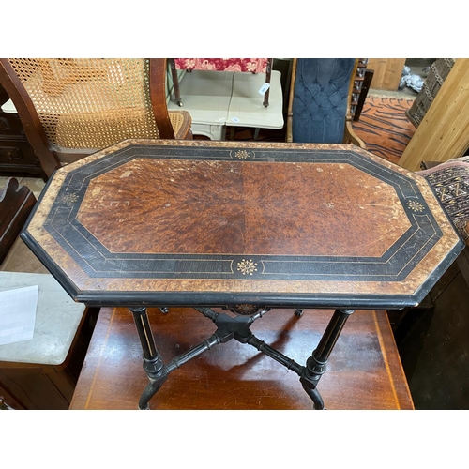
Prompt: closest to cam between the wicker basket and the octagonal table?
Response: the octagonal table

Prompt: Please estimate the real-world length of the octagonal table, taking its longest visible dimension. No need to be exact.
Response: 1.0 metres

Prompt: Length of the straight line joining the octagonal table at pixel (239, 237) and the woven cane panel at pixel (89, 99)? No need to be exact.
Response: 0.7 metres

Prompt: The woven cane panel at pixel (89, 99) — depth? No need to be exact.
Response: 1.4 metres

